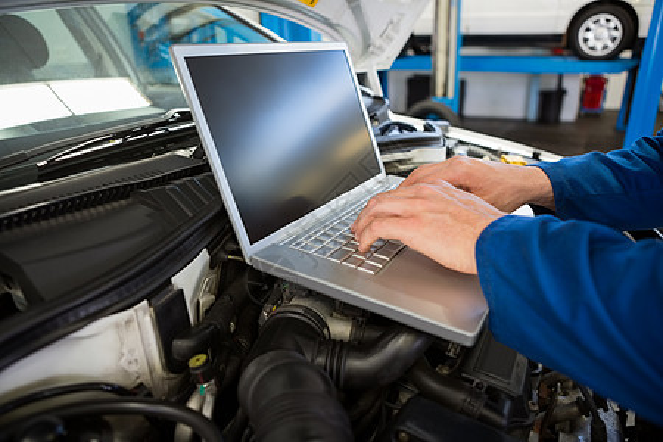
**Question:** Let me know the depth of the laptop screen. I need it in centimeters. Tell me briefly.
**Answer:** About 61.3 centimetres from the camera.

**Question:** Let me know the depth of the laptop keyboard. I need it in centimeters. Answer in a sentence.
**Answer:** It's about 57.5 centimetres away.

**Question:** Estimate how far the laptop keyboard located at (346,245) lies from the laptop screen located at (285,131) in the physical scene. I need it in centimeters. Tell me briefly.
**Answer:** Close to 15.0 centimetres.

